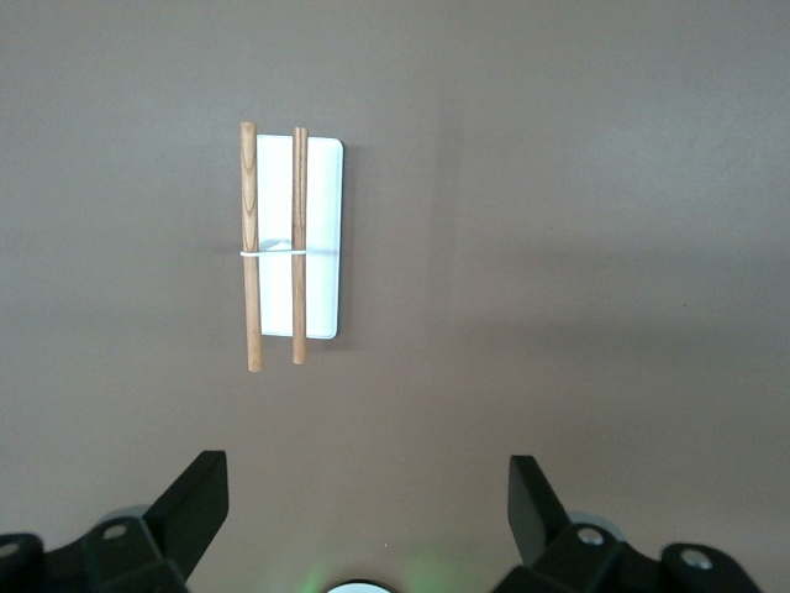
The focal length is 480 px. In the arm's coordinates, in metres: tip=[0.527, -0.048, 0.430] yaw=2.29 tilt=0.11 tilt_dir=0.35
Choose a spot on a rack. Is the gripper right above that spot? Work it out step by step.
Rack: at (298, 242)
Going straight down, the gripper lands at: (404, 286)
Error right in the image ≈ -0.103 m
Error up in the image ≈ 0.063 m
Image right, in the arm's axes = (cos(yaw), sin(yaw)) = (cos(2.29), sin(2.29)) = (-0.659, 0.752)
Image up, in the arm's axes = (-sin(yaw), cos(yaw)) = (-0.752, -0.659)
Move = error right × image right + error up × image up = -0.103 × (-0.659, 0.752) + 0.063 × (-0.752, -0.659) = (0.021, -0.119) m
Goal = tip + move = (0.527, -0.048) + (0.021, -0.119) = (0.548, -0.167) m
Distance to move = √(0.021² + (-0.119)²) = 0.121 m
Lined up (within 0.02 m)? 0.121 ≥ 0.02, so no
